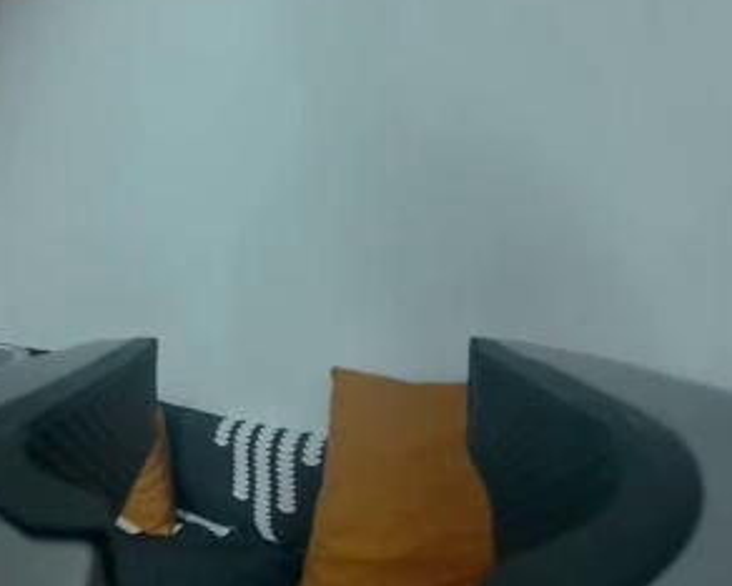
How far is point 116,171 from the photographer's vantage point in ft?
2.830

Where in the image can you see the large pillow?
(394,512)

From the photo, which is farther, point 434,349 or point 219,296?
point 219,296

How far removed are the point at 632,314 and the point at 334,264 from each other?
1.710ft

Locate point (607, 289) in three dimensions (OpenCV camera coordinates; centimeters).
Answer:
(38.4, 1.4, 58.4)

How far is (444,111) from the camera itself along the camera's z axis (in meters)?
0.563

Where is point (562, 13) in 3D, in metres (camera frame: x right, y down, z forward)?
(0.322, -0.392, 0.446)

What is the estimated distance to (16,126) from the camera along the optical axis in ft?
3.347

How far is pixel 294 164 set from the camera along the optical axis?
687 mm

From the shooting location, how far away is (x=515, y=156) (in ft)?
1.826

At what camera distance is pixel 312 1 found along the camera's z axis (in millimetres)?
553

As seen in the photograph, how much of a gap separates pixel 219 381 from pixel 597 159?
0.940 metres

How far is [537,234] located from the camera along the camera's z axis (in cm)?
59.0

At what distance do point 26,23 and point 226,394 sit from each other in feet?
5.126

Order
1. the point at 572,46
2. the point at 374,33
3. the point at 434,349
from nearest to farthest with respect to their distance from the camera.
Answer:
the point at 572,46
the point at 374,33
the point at 434,349

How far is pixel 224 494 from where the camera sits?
0.943 m

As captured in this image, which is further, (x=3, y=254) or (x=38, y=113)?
(x=3, y=254)

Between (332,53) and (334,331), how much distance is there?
21.33 inches
